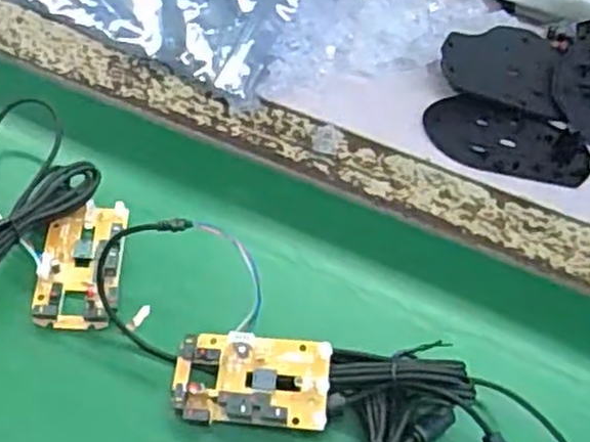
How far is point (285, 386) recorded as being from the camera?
0.380m

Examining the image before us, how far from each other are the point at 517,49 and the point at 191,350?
0.335 m

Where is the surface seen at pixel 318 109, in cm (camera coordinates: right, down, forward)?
(1.6, -7.6, 51.3)

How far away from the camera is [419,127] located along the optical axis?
525mm

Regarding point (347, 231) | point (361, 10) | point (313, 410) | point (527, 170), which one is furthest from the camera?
point (361, 10)

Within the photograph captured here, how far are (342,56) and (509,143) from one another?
13.3 centimetres

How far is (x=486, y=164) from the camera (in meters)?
0.511

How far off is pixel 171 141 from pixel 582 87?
0.981 feet

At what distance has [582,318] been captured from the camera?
17.73 inches

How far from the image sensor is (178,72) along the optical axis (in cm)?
51.0

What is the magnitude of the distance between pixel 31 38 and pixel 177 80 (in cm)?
11.3

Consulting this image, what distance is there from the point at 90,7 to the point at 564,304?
1.239ft

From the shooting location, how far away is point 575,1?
22.60 inches

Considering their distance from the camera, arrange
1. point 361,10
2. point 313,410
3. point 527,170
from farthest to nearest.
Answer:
1. point 361,10
2. point 527,170
3. point 313,410

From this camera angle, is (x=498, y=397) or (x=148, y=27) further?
(x=148, y=27)

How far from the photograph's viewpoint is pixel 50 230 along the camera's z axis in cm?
42.7

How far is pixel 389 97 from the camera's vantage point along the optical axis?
53.6 centimetres

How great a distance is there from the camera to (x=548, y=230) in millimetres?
482

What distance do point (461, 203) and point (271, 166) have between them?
0.123m

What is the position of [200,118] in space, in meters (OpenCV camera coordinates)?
(-0.064, -0.069, 0.498)

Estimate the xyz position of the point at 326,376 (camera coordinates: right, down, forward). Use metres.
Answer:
(0.016, 0.078, 0.379)

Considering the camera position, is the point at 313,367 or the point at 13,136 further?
the point at 13,136

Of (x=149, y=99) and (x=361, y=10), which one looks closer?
(x=149, y=99)
